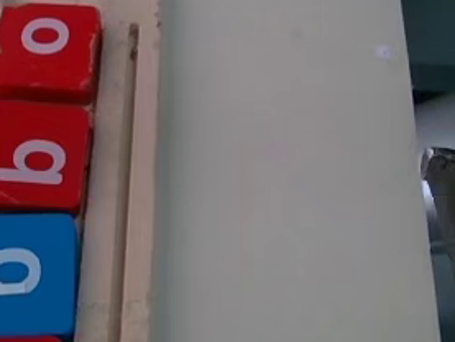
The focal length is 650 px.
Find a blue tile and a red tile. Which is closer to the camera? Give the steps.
Blue tile: at (18, 275), depth ≈ 15.9 cm
Red tile: at (43, 61), depth ≈ 19.1 cm
Compare the depths: 15.9 < 19.1
Closer to the camera: blue tile
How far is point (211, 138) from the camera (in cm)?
19.3
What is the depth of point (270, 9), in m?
0.22
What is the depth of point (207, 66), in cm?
20.6
